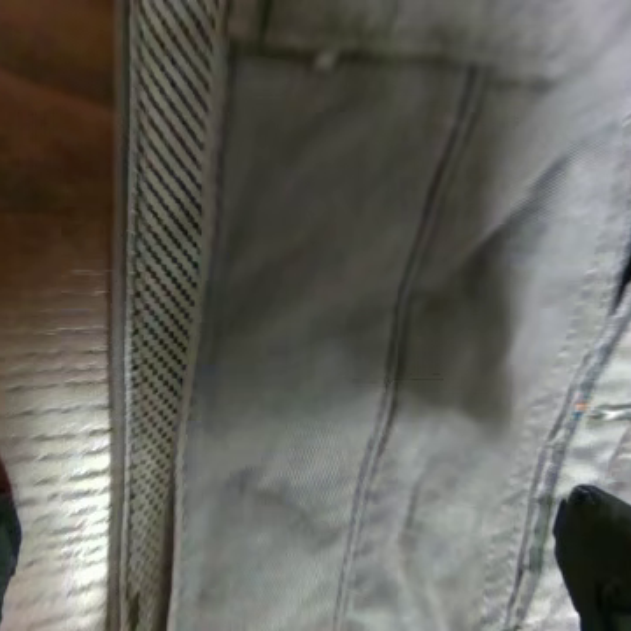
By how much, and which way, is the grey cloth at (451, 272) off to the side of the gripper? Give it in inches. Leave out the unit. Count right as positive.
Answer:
1.3
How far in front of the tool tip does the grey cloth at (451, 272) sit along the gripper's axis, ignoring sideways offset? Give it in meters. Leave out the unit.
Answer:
0.036
